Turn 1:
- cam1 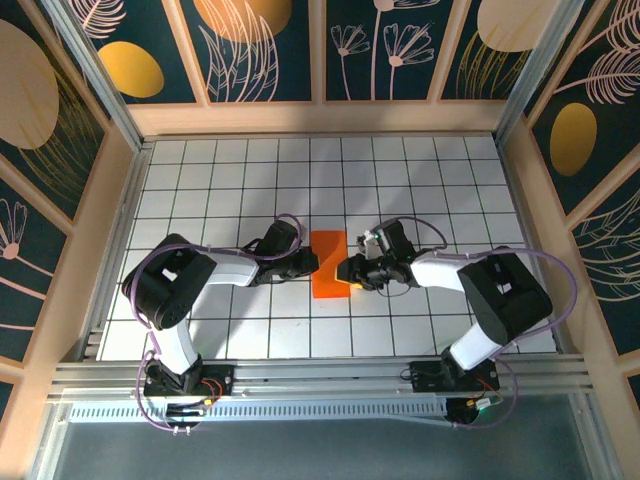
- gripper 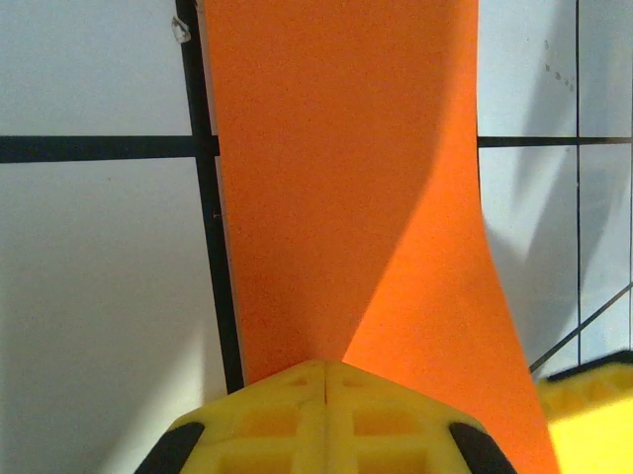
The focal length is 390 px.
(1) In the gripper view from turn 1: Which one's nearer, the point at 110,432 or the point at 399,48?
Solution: the point at 110,432
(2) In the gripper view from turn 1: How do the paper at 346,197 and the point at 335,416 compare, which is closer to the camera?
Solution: the point at 335,416
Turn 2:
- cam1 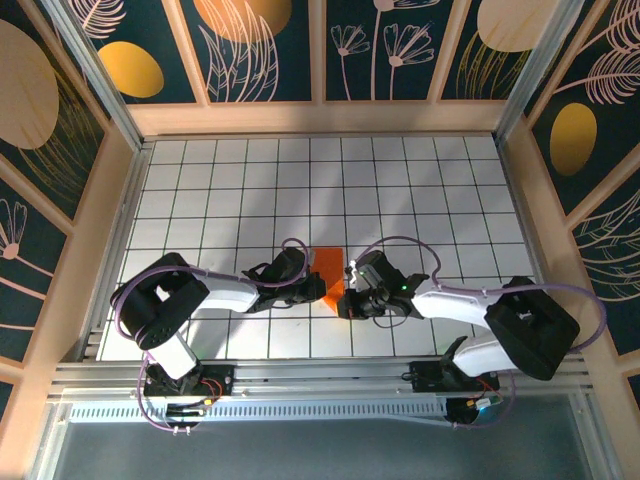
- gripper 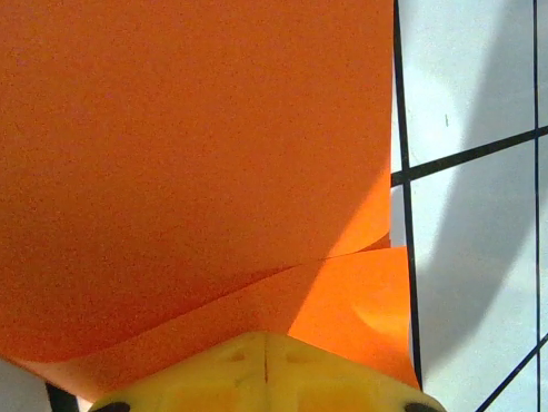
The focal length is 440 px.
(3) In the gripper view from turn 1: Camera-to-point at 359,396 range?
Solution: 7.3 centimetres
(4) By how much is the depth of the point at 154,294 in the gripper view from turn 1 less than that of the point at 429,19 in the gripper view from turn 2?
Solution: 6.0 centimetres
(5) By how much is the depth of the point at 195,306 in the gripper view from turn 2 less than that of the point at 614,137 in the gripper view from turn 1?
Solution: 15.0 centimetres
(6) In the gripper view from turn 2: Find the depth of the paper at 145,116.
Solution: 7.4 centimetres
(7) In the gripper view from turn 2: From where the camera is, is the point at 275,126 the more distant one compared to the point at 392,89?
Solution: no
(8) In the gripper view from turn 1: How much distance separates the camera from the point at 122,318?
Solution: 6.8 centimetres
